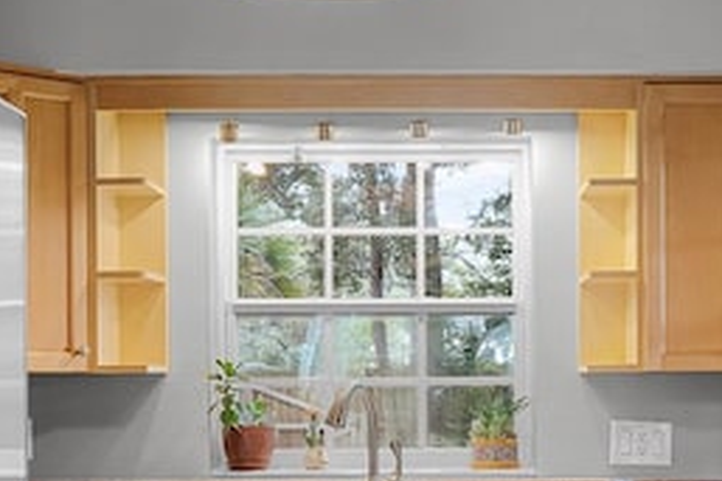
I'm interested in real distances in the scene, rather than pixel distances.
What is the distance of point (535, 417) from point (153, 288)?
1153mm

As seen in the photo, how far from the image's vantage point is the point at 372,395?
4.55 meters

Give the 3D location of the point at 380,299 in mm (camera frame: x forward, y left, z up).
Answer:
(4728, -58, -174)

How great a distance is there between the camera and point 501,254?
4711 mm

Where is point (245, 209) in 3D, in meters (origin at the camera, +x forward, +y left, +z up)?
(4.75, 0.33, 0.09)

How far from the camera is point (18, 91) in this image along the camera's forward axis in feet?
13.8

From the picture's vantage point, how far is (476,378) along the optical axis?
4694 millimetres

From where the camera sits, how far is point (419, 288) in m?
4.73

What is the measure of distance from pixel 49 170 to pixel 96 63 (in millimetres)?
305

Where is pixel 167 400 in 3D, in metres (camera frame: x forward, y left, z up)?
(4.66, 0.56, -0.46)

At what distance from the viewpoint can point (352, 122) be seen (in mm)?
4712

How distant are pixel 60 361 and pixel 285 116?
99 centimetres

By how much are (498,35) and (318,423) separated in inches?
49.0

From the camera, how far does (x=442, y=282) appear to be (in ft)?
15.5

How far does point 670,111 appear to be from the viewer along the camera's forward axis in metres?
4.24

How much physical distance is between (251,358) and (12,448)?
211cm

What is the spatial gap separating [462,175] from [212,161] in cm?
73

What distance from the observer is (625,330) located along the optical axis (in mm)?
4545
